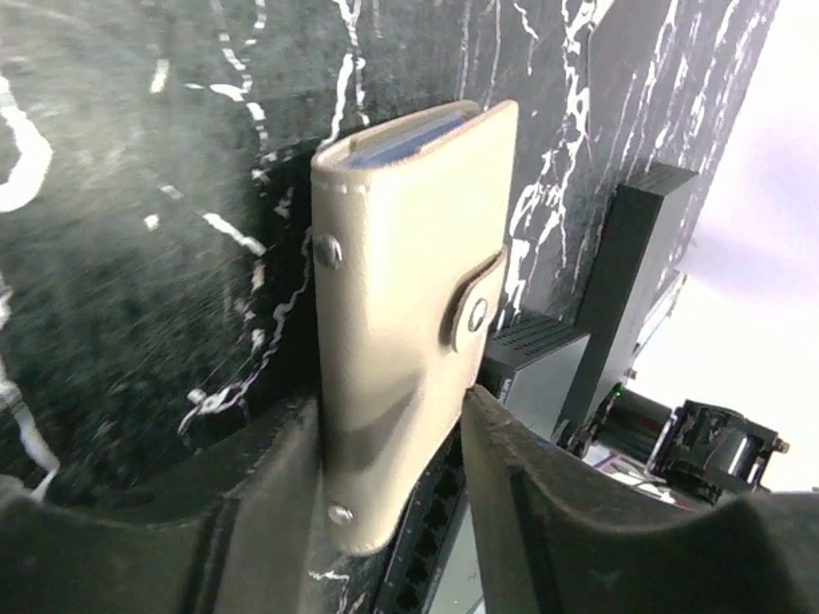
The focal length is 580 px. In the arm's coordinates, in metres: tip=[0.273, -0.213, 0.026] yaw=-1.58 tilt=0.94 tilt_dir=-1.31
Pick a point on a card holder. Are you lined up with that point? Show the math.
Card holder: at (411, 181)
Spot straight below the gripper: (389, 395)
Error right in the image: about -0.001 m
Error up in the image: about 0.060 m
Image right, in the arm's axes = (cos(yaw), sin(yaw)) = (cos(-1.58), sin(-1.58)) = (-0.009, -1.000)
Image up, in the arm's axes = (-sin(yaw), cos(yaw)) = (1.000, -0.009)
Move = error right * image right + error up * image up = -0.001 * (-0.009, -1.000) + 0.060 * (1.000, -0.009) = (0.060, 0.000) m
New position = tip + move = (0.273, -0.213) + (0.060, 0.000) = (0.333, -0.213) m
Distance to move = sqrt(0.060^2 + 0.000^2) = 0.060 m
Lined up (within 0.02 m)? 0.060 >= 0.02, so no
